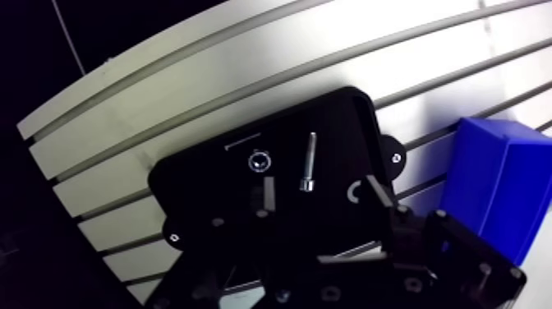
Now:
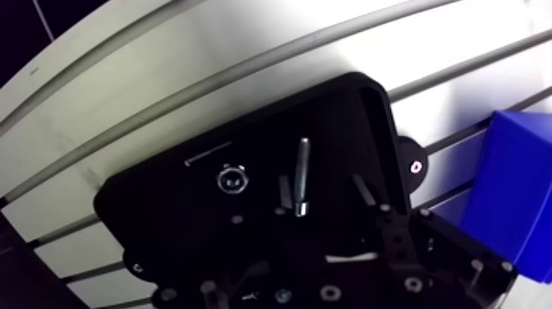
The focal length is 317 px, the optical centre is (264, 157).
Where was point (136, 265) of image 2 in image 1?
[173, 235]
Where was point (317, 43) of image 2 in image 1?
[322, 65]
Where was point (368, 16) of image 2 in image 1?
[360, 46]
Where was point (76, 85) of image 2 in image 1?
[141, 86]
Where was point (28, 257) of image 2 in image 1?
[71, 232]
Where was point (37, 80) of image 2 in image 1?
[107, 80]
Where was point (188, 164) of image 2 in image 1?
[227, 149]
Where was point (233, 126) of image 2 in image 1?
[262, 122]
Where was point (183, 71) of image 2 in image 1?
[227, 81]
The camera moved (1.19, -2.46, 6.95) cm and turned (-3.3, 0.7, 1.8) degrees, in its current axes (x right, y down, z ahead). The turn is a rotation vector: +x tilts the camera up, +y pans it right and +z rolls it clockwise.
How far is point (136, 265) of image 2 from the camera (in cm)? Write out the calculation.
In image 1: (173, 235)
Lens distortion: too large to triangulate
Estimated depth ≈ 22.7 cm
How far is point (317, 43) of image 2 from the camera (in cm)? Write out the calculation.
In image 1: (322, 65)
Lens distortion: too large to triangulate
Estimated depth ≈ 17.3 cm
